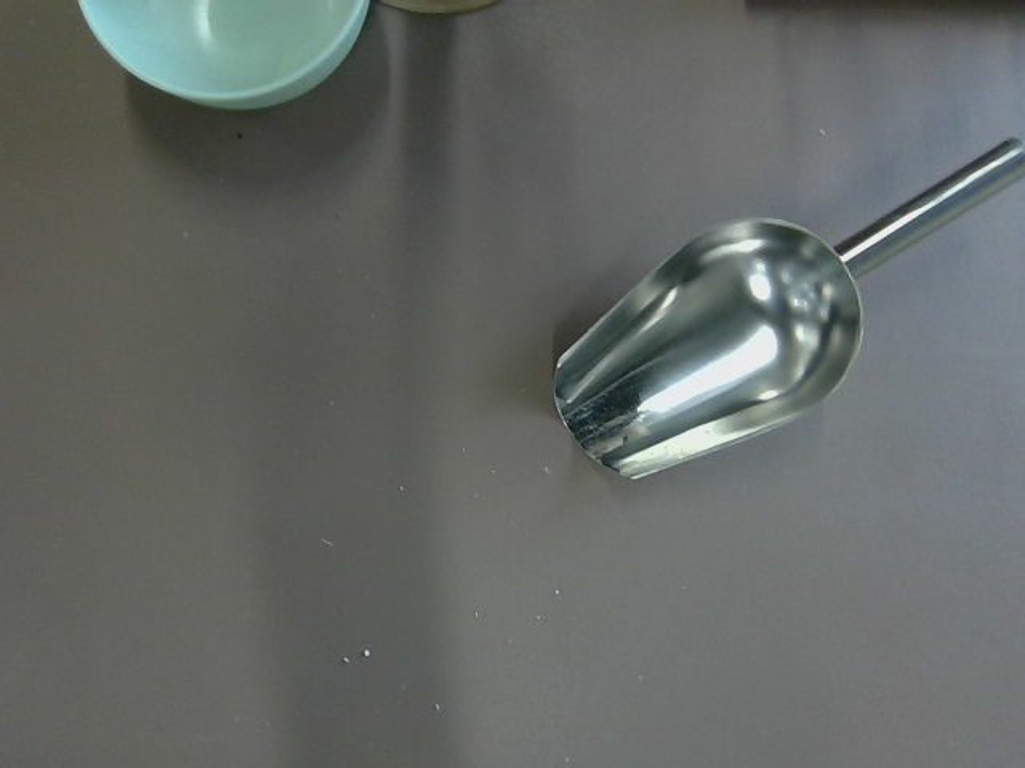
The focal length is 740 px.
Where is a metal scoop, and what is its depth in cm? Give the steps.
Pixel: (713, 343)
Endpoints: (768, 220), (833, 388)
Size in the image = √((833 - 768)² + (388 - 220)²) = 180 px
Physical size ≈ 8.5 cm
Depth = focal length × physical size / size in the image = 740 × 8.5 / 180 = 34.9 cm
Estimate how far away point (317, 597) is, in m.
0.379
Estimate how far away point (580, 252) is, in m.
0.380
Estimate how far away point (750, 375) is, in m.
0.355
